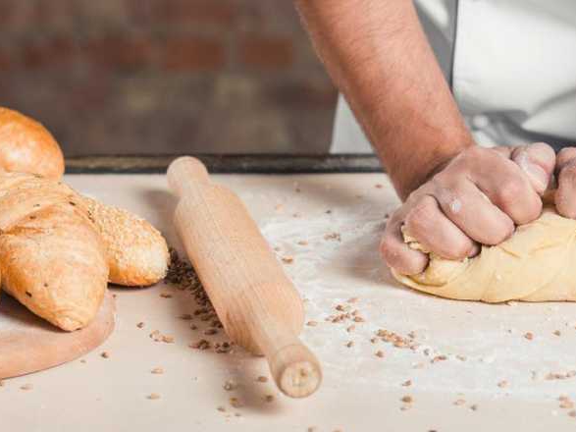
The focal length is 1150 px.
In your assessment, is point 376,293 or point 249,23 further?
point 249,23

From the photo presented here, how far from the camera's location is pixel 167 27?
3.28 meters

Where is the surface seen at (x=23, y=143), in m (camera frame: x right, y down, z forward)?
(-0.31, -0.08, 1.36)

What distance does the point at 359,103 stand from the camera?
1491 millimetres

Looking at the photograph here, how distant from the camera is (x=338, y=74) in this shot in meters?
1.52

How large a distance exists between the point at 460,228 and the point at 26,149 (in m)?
0.52

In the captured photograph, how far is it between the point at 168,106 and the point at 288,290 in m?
2.37

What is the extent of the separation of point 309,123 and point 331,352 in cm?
235

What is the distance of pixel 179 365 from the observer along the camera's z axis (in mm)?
1031

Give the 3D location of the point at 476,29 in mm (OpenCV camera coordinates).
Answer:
(272, -269, 1646)

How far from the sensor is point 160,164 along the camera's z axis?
5.46 ft

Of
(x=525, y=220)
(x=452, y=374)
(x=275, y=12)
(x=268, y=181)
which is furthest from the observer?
(x=275, y=12)

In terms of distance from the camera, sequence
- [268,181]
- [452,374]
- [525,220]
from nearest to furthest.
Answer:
[452,374] < [525,220] < [268,181]

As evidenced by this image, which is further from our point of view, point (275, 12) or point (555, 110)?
point (275, 12)

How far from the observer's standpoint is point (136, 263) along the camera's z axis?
1.19 meters

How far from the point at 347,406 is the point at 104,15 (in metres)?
2.52

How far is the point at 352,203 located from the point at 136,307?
43 cm

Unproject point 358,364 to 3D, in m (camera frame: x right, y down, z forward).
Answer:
(0.06, 0.13, 1.02)

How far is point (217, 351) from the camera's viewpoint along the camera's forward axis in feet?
3.47

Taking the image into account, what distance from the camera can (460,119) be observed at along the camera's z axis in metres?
1.40

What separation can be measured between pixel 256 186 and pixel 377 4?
0.31 m

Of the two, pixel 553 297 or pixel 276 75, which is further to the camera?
pixel 276 75

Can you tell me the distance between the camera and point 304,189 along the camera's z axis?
61.9 inches
